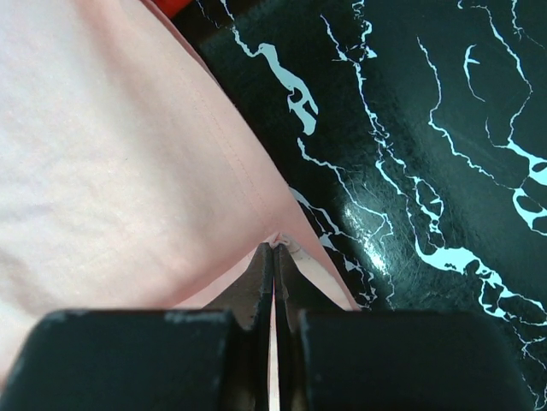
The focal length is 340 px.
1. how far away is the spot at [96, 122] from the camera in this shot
~7.5 in.
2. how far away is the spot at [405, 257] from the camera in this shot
~7.4 in.
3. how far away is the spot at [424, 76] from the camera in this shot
~6.5 in.
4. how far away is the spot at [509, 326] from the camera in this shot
~7.5 in.
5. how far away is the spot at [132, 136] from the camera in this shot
~7.4 in.
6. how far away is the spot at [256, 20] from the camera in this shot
~6.6 in.
